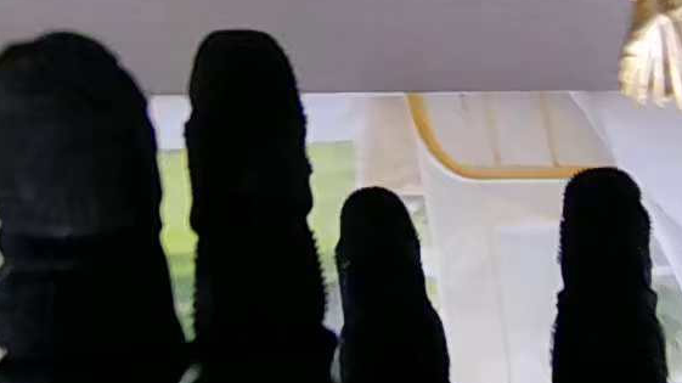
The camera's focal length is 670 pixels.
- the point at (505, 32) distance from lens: 390 mm
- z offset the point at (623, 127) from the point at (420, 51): 139 mm
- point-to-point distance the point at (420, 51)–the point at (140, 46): 168 mm
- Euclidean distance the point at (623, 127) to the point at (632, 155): 26 mm
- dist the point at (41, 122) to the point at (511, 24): 343 mm
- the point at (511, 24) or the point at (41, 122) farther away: the point at (511, 24)
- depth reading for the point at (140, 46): 369 mm
